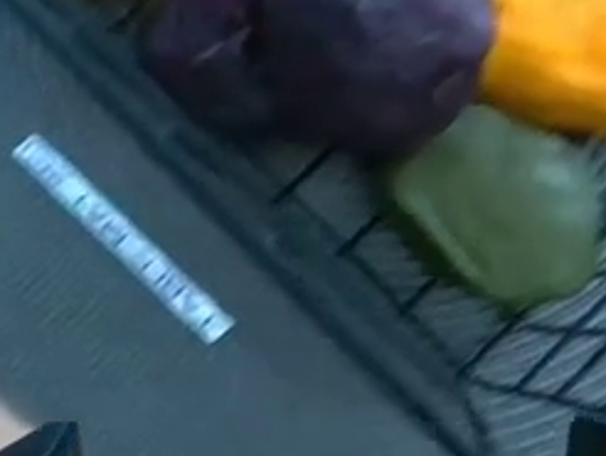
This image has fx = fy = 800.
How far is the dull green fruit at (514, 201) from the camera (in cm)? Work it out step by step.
Real size: about 5.0 cm
Endpoints: (449, 267), (571, 145)
Size in pixels = sqrt((571 - 449)^2 + (267 - 145)^2) = 173 px
Distance from the camera = focal length * real size / size in pixels = 800 * 5.0 / 173 = 23.1 cm
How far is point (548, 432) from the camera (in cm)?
26.7
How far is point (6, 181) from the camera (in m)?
0.282
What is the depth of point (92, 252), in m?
0.278
